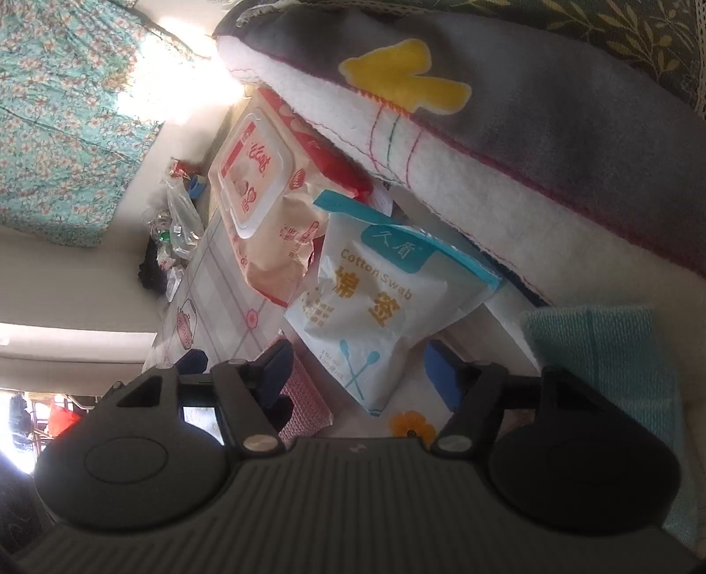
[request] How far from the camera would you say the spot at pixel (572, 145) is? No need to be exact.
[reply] 0.07 m
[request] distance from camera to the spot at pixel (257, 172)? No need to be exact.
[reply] 0.19 m
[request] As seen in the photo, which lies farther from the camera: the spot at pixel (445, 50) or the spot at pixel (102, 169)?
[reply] The spot at pixel (102, 169)
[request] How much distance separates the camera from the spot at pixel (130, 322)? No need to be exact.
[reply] 1.39 m
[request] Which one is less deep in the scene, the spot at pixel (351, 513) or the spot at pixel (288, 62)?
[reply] The spot at pixel (351, 513)
